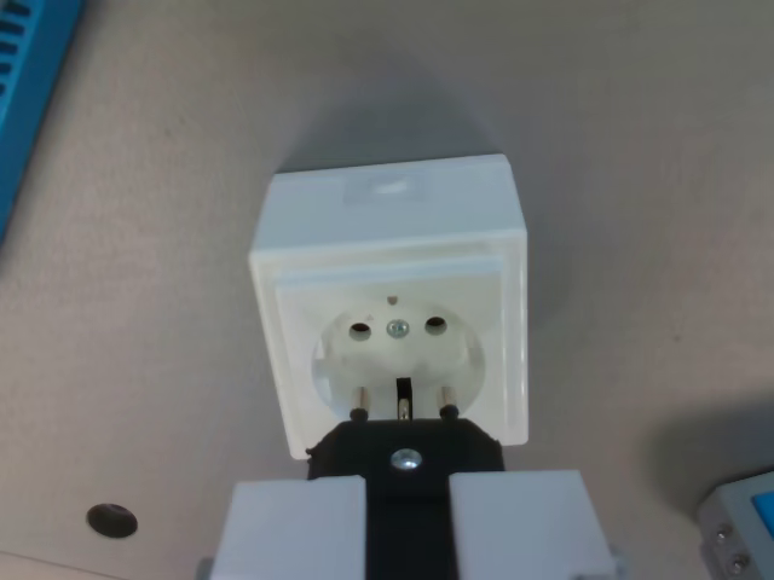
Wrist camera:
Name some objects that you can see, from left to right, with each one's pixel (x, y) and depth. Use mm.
1. blue plastic crate: [35, 35]; 151 mm
2. white power socket: [371, 277]; 157 mm

